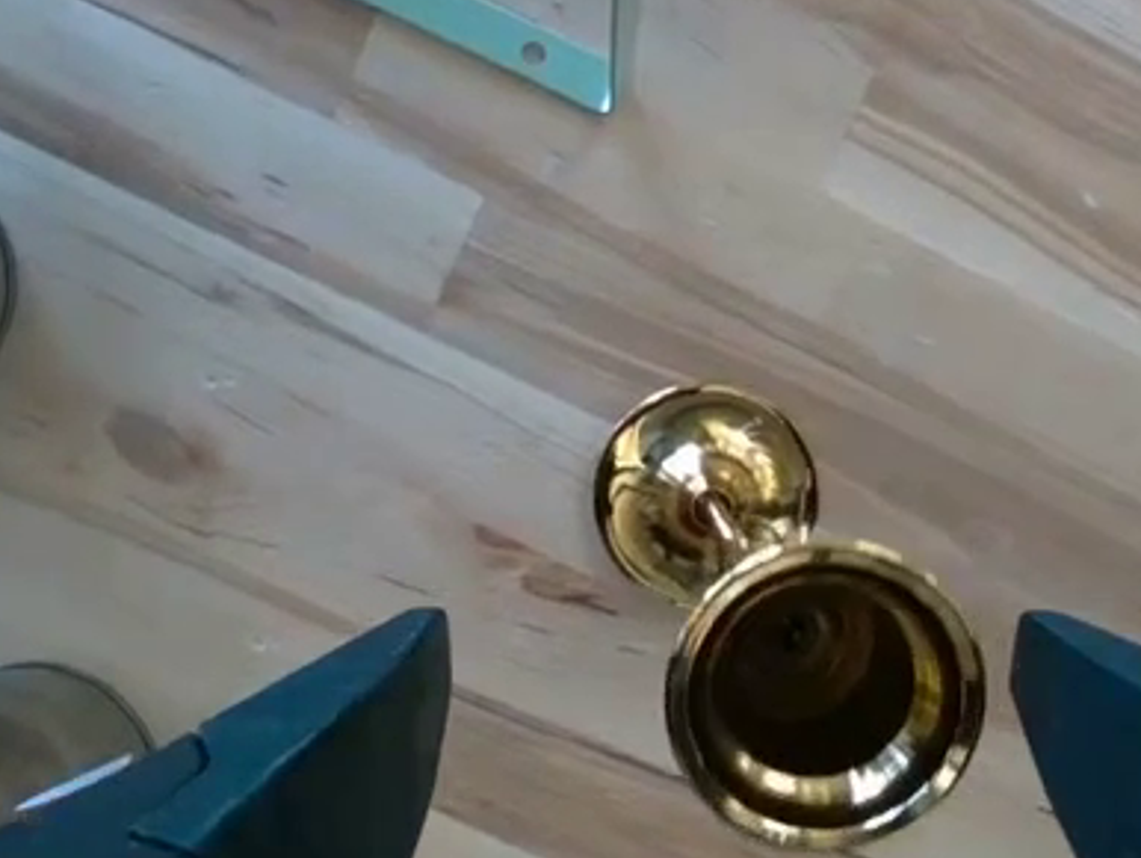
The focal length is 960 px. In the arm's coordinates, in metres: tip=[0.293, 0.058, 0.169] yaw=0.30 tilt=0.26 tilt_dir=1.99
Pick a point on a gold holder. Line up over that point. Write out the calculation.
Gold holder: pixel (820, 684)
Spot straight below the gripper: (754, 641)
Gap right in the image ≈ 0.007 m
Gap up in the image ≈ -0.004 m
Image right, in the arm's axes = (cos(yaw), sin(yaw)) = (cos(0.30), sin(0.30)) = (0.955, 0.296)
Image up, in the arm's axes = (-sin(yaw), cos(yaw)) = (-0.296, 0.955)
Move = gap right · image right + gap up · image up = 0.007 · (0.955, 0.296) + (-0.004) · (-0.296, 0.955) = (0.008, -0.002) m
Target = tip + move = (0.293, 0.058) + (0.008, -0.002) = (0.301, 0.056) m
Distance to move = √(0.008² + (-0.002)²) = 0.008 m
Already lined up (within 0.02 m)? 0.008 < 0.02, so yes
